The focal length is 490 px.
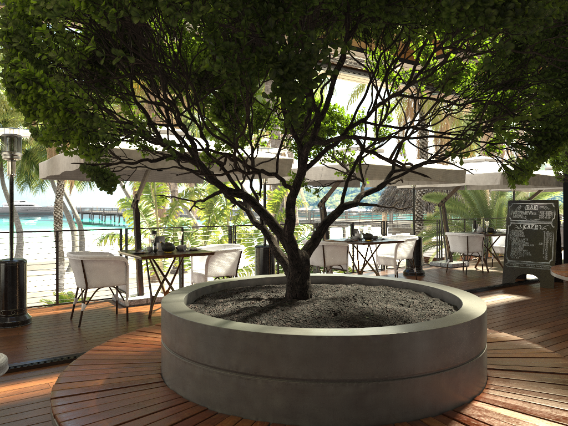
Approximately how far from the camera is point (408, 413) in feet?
5.95

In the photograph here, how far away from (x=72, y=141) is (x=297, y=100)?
85cm

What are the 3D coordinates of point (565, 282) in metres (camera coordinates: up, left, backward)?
(-1.33, -4.79, -8.37)

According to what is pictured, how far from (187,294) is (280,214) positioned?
1206cm

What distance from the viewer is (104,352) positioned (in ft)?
8.73

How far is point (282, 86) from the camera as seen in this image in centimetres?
133

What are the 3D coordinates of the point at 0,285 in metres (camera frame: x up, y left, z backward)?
(-0.89, 3.07, -5.32)

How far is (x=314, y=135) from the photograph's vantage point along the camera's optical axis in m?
1.96

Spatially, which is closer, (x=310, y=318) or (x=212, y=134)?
(x=212, y=134)

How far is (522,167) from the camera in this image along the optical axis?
1.97 metres

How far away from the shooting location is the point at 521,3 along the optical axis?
51.2 inches

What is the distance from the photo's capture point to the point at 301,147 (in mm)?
2040

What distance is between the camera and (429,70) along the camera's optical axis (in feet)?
6.36

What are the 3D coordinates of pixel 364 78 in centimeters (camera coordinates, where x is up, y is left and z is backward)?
(164, -105, -645)

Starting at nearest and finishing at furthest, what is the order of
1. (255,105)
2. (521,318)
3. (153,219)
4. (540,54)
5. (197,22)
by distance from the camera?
(197,22)
(540,54)
(255,105)
(521,318)
(153,219)

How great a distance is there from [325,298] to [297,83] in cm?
143

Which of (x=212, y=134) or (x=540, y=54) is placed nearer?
(x=212, y=134)

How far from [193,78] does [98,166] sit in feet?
3.45

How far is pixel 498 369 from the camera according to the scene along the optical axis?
238 cm

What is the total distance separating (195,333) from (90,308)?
16.1 feet

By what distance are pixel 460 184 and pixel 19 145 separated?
712 centimetres

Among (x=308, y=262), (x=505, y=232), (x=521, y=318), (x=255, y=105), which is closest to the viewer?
(x=308, y=262)

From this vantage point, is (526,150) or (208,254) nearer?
(526,150)
